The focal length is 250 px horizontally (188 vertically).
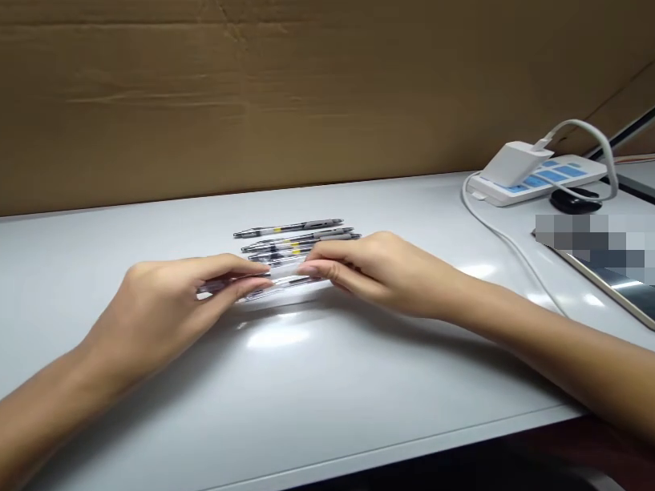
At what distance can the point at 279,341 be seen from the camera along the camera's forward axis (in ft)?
0.699

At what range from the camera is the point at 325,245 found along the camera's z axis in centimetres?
19.9

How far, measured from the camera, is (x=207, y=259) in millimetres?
150

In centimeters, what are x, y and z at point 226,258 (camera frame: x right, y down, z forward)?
(-6.8, 1.2, 16.0)

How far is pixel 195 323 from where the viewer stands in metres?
0.149

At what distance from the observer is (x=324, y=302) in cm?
24.9

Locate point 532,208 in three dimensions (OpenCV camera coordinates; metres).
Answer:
(0.283, -0.069, 0.417)

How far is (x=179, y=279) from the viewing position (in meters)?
0.132

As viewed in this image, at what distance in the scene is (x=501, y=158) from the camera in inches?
15.26

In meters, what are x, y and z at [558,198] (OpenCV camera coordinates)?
(0.316, -0.088, 0.419)

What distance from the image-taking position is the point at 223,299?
0.169 m

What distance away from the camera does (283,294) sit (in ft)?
0.811

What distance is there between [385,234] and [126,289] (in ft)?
0.590
